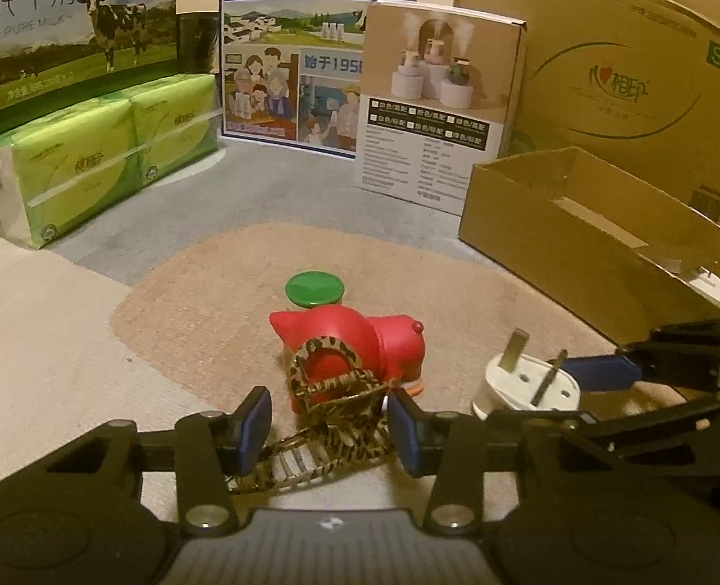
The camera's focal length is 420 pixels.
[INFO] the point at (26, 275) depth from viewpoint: 0.24 m
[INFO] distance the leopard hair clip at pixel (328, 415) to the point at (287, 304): 0.12 m
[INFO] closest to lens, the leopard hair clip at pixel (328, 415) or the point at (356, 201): the leopard hair clip at pixel (328, 415)
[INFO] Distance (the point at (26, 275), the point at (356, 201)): 0.29 m
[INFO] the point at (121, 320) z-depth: 0.22 m
